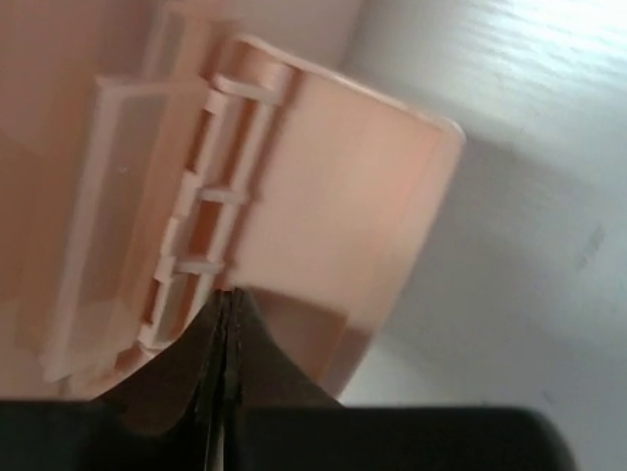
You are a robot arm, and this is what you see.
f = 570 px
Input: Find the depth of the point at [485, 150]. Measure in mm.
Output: 194
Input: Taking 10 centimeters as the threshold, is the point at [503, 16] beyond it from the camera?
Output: Yes
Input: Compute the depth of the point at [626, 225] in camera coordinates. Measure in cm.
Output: 18.2
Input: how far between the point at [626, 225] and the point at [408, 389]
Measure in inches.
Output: 3.9
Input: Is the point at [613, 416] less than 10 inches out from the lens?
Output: Yes
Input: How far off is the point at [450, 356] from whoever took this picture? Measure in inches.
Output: 8.6
